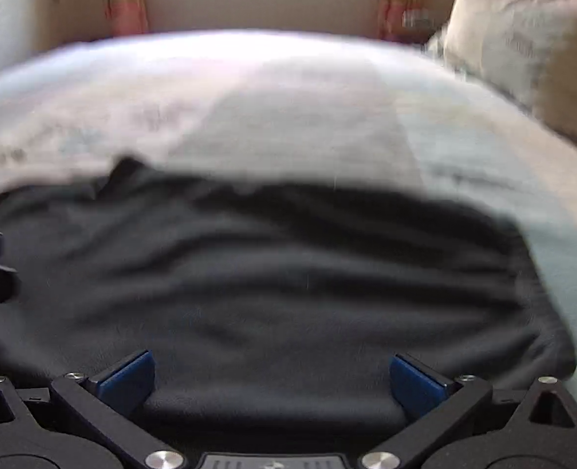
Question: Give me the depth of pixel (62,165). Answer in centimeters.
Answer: Approximately 32.5cm.

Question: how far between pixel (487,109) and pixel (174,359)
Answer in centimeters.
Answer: I'd say 66.1cm.

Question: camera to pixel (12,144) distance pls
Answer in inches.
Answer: Estimated at 15.0in.

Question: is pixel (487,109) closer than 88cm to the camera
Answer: yes

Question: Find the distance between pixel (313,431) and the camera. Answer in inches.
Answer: Around 4.9in.

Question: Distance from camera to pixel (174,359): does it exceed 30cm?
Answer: no

